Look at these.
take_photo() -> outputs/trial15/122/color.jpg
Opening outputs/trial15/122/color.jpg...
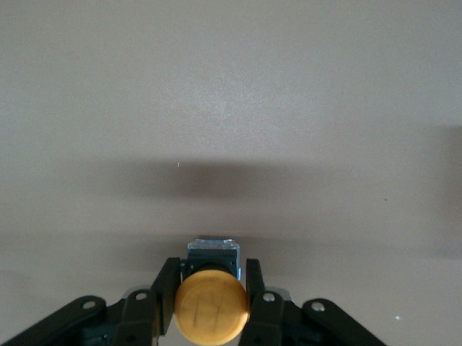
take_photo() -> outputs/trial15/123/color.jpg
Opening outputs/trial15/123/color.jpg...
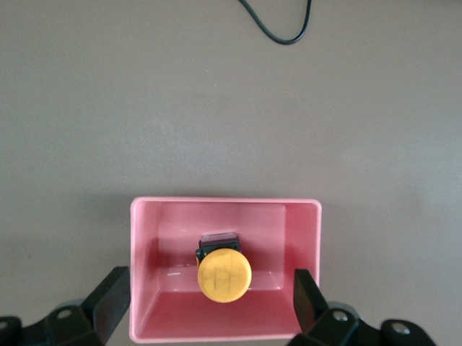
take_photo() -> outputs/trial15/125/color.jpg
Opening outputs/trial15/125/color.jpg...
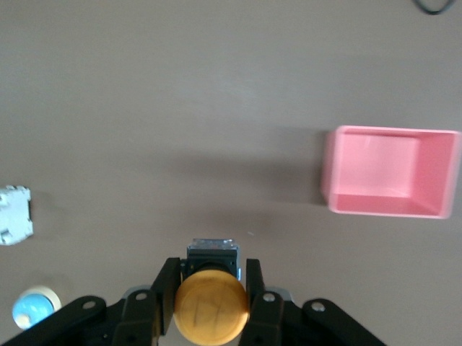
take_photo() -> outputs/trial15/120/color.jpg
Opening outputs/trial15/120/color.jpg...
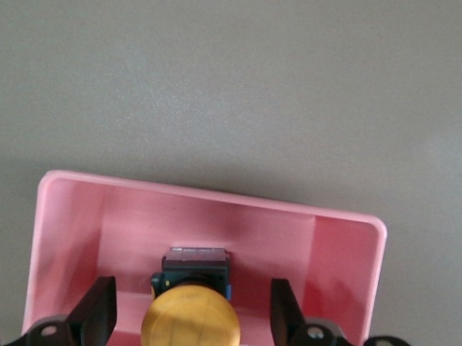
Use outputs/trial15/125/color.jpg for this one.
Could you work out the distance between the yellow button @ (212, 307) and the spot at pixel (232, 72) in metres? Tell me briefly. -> About 0.331 m apart.
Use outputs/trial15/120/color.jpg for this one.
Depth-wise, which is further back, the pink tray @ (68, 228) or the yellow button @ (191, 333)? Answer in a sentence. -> The pink tray lies farther out.
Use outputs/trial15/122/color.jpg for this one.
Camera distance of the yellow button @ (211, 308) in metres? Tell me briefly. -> 0.137 m or so.
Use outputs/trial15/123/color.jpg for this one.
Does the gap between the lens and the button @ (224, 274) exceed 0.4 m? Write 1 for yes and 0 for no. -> 0
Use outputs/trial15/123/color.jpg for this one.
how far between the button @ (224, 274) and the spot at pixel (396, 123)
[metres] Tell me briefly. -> 0.244 m
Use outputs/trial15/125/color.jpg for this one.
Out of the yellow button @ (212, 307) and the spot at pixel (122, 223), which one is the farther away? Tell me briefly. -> Farther: the spot at pixel (122, 223)
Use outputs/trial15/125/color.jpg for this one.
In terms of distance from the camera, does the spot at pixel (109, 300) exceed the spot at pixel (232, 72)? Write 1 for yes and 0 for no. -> 1
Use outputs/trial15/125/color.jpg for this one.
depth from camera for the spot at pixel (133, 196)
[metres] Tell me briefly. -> Somewhere near 0.428 m.
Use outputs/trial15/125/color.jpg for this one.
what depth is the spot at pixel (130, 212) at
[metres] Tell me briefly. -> Depth: 0.433 m.
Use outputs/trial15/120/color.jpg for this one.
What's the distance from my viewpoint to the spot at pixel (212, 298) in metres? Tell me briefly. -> Somewhere near 0.140 m.
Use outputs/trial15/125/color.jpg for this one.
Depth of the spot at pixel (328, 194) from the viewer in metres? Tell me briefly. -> Roughly 0.391 m from the viewpoint.
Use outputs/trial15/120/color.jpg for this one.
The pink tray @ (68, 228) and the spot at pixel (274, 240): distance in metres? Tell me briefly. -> Straight line: 0.117 m.
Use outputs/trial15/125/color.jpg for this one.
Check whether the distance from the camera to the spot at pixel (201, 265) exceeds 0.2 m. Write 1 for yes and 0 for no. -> 0
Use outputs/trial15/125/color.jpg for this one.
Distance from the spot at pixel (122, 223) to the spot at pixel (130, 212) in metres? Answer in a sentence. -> They're about 0.023 m apart.
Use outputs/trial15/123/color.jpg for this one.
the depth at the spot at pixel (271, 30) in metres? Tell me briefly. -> About 0.285 m from the camera.
